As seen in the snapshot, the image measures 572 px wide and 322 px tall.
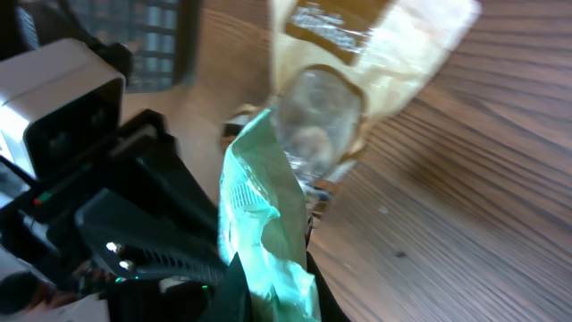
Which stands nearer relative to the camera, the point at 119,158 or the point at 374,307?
the point at 119,158

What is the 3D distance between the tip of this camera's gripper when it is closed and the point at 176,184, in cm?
8.6

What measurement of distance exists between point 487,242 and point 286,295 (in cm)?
14.9

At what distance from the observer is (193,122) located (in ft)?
1.77

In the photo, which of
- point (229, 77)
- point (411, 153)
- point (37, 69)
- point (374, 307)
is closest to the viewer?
point (37, 69)

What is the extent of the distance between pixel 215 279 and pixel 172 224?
36 mm

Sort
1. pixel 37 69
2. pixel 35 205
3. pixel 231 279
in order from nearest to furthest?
pixel 231 279, pixel 37 69, pixel 35 205

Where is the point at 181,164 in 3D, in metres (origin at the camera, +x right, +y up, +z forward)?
(-0.058, -0.003, 0.164)

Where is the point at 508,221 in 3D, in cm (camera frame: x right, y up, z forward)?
(12.2, -3.3, 15.5)

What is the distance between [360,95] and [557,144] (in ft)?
0.36

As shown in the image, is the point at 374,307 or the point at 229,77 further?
the point at 229,77

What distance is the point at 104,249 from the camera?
14.6cm

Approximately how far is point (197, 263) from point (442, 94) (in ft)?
0.56

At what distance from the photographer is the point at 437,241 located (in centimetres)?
18.7

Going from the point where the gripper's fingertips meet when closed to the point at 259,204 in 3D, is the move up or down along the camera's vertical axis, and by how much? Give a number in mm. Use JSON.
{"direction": "up", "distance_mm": 21}

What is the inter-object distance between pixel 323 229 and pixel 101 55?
0.728ft

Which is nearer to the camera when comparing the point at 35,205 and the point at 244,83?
the point at 35,205

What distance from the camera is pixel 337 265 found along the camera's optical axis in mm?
262

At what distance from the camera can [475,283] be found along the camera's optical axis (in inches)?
6.71

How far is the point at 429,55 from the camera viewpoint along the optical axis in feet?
0.59

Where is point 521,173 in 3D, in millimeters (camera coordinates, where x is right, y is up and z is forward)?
(124, -7, 149)

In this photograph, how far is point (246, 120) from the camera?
0.28 metres

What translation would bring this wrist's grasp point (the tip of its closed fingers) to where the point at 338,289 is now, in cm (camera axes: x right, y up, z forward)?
(5.0, -8.3, 16.8)

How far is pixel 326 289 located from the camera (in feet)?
0.22

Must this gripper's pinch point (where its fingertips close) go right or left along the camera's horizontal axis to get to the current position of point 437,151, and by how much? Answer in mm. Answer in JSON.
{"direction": "right", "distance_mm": 98}

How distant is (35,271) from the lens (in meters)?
0.14

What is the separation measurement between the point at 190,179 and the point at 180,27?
1.250 ft
